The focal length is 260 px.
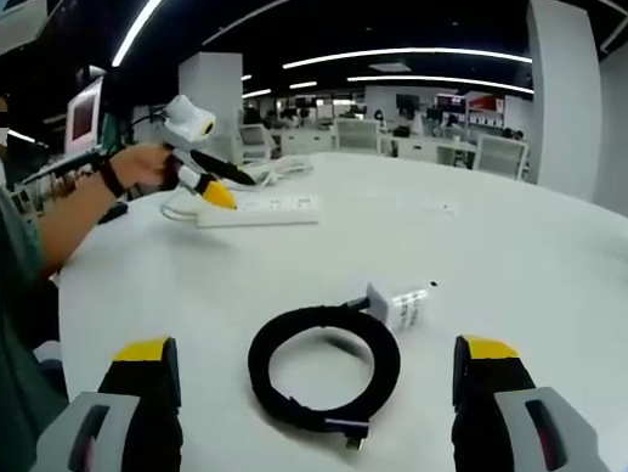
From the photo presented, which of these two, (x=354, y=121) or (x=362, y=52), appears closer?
(x=354, y=121)

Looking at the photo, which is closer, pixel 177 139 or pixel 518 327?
pixel 518 327

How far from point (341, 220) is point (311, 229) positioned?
0.059m

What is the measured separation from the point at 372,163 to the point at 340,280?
0.745m

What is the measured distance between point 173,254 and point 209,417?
0.256 metres

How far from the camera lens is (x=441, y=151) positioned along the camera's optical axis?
2168 millimetres

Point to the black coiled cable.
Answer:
(324,367)

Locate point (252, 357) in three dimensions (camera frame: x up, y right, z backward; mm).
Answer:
(-80, -41, -153)

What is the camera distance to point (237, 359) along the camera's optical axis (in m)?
0.177

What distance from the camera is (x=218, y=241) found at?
1.195 feet

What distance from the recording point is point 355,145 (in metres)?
2.489

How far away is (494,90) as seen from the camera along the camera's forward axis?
3658 mm

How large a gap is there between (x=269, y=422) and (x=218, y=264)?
214 millimetres

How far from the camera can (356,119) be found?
93.66 inches

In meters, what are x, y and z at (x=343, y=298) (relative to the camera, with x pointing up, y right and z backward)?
(-0.061, 0.028, -0.243)

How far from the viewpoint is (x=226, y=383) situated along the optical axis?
0.155 m

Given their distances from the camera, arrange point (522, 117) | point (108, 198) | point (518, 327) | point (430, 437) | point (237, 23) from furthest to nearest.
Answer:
point (522, 117)
point (237, 23)
point (108, 198)
point (518, 327)
point (430, 437)

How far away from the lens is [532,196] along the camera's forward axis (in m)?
0.570
